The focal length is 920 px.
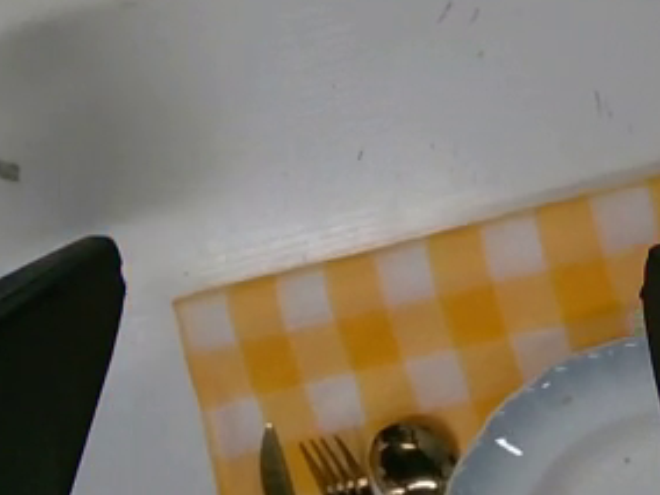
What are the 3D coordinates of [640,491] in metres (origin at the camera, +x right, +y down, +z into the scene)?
(0.134, 0.105, 0.395)

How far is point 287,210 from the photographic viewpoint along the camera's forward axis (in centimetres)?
45.2

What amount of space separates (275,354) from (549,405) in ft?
0.439

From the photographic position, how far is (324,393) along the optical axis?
440 millimetres

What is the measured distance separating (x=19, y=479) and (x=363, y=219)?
323 millimetres

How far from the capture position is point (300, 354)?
439mm

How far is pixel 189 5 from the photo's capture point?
0.466 metres

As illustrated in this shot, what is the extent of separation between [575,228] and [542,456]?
3.80 inches

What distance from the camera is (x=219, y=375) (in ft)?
1.493

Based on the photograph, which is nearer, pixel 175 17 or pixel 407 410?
pixel 407 410

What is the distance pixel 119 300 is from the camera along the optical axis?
0.161 metres

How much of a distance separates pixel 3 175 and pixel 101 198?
0.061 m

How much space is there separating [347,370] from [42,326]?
1.025ft

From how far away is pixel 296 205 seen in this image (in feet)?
1.477

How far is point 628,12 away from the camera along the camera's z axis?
15.58 inches

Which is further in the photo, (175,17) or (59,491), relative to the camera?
(175,17)

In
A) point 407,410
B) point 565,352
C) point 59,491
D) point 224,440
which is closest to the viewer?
point 59,491

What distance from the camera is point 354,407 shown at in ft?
1.431

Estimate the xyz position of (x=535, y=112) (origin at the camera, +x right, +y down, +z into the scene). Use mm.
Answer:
(95, -62, 411)

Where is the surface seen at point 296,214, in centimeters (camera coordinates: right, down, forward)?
(-1.6, -1.7, 45.0)

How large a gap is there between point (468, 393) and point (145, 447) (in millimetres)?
169

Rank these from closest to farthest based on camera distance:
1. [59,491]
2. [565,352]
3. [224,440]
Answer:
[59,491]
[565,352]
[224,440]
